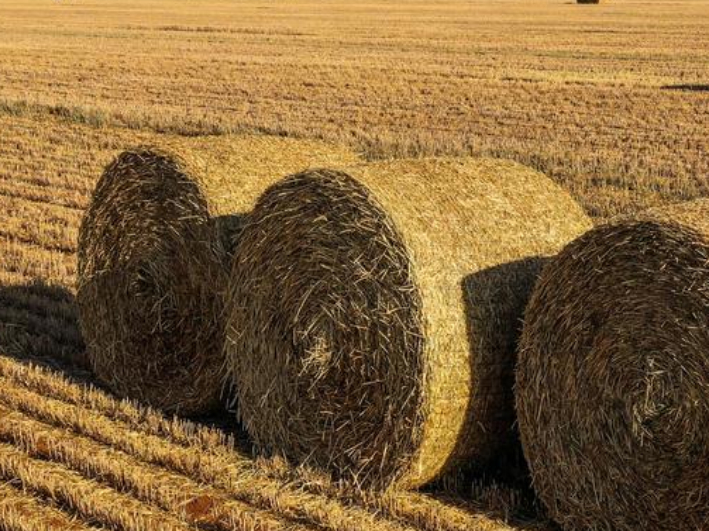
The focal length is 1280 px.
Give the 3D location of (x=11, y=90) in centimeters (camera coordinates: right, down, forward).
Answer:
(-648, -337, 2546)

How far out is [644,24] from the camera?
4888 centimetres

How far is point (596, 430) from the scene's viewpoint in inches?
226

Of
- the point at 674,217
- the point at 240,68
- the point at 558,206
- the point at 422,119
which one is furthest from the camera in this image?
the point at 240,68

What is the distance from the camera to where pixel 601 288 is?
5734 millimetres

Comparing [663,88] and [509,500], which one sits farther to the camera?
[663,88]

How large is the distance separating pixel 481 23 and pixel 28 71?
84.7ft

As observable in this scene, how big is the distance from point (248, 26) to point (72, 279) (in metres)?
41.1

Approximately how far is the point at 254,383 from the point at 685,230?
2707mm

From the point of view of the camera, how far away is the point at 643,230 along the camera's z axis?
5.60m

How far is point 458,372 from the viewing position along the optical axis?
6271mm

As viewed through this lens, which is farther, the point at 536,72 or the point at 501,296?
the point at 536,72

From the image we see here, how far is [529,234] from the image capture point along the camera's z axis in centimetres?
668

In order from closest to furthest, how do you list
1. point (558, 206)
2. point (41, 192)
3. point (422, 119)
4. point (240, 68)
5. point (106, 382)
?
point (558, 206)
point (106, 382)
point (41, 192)
point (422, 119)
point (240, 68)

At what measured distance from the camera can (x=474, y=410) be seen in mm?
6386

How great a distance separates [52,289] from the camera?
1062 centimetres

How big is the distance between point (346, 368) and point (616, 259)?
63.2 inches

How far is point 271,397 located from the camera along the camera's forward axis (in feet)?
23.0

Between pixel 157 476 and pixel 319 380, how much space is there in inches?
36.1

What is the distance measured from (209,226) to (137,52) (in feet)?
94.5

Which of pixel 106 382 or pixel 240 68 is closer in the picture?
pixel 106 382

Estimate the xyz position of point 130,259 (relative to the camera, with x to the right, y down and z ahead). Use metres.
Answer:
(-1.37, -0.04, 8.24)

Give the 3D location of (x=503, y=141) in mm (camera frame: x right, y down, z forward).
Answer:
(2030, -1685, 17328)
